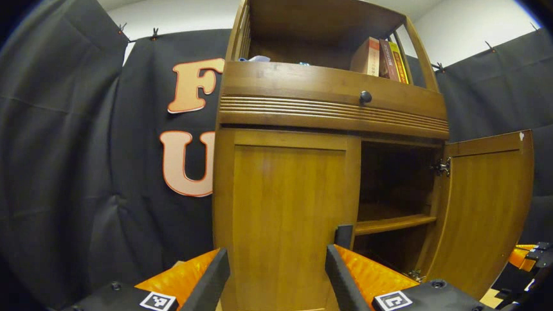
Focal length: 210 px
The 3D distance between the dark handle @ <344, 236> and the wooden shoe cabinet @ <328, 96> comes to twelve inches.
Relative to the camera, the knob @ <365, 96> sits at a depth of fourteen inches.
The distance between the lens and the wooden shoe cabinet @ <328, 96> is fifteen inches.
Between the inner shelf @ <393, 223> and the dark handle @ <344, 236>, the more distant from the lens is the inner shelf.
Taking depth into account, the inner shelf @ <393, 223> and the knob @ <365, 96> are thirteen inches apart.
